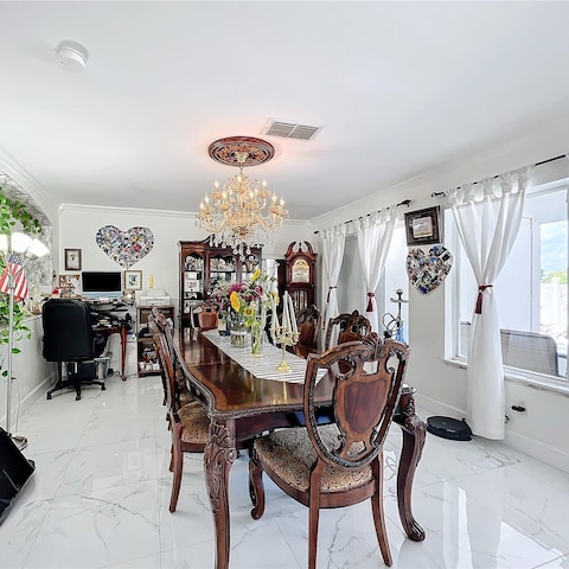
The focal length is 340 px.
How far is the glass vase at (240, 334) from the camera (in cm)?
267.0
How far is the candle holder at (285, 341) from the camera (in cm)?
203.5
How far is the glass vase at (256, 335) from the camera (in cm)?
235.4
